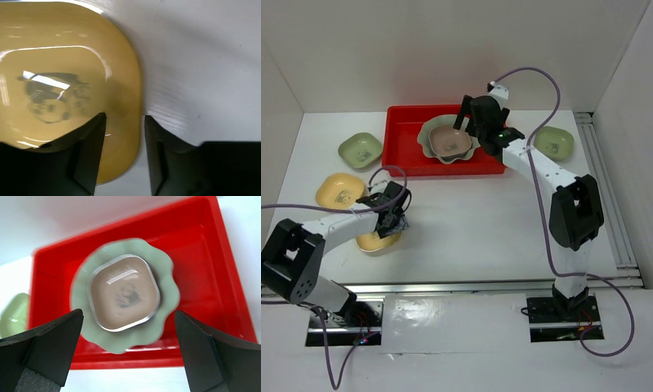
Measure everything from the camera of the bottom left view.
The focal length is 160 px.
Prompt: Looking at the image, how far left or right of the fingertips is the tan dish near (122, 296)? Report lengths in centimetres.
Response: left by 2.0 centimetres

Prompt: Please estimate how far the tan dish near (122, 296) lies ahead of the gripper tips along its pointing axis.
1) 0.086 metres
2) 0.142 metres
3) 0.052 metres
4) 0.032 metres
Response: 2)

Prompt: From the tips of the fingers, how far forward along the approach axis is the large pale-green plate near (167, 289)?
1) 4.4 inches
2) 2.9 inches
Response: 1)

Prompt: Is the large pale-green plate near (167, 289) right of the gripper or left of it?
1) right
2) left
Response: 1)

